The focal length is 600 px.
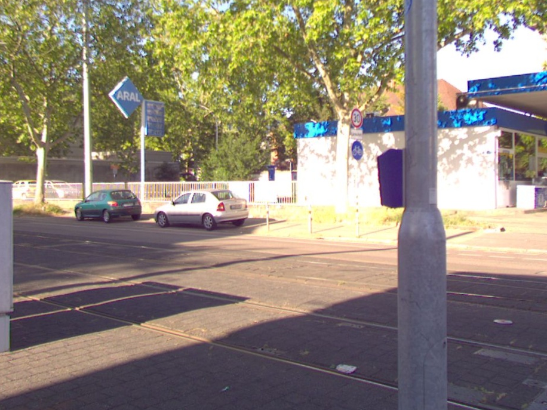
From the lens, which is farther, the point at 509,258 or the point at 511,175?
the point at 511,175

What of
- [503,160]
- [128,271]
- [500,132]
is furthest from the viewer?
[503,160]

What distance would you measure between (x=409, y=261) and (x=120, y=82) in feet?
84.5

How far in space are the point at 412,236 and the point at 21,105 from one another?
2203 cm

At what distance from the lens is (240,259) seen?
35.6 ft

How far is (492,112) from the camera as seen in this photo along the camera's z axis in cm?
2269

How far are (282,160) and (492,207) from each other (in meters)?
50.2

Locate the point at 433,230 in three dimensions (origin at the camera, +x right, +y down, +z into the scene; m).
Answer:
(4.96, 0.75, 18.57)

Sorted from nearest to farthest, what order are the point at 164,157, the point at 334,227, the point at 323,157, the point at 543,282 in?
the point at 543,282 < the point at 334,227 < the point at 323,157 < the point at 164,157

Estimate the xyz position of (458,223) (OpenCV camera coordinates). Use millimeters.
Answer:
(5761, 547, 18748)

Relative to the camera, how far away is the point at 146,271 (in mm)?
9478

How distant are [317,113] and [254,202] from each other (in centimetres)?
3594

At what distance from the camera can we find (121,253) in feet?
40.1

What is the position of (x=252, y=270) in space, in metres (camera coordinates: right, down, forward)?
(-0.33, 1.02, 9.67)

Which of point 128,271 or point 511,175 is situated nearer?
point 128,271

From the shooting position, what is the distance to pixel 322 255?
1202 cm

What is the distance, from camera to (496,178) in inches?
906

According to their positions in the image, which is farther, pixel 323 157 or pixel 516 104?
pixel 323 157

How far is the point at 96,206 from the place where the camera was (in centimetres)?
2641

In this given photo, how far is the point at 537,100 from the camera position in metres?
24.4

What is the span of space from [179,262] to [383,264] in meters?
3.60

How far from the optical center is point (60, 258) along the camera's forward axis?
11405 mm

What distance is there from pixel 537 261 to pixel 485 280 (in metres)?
3.86
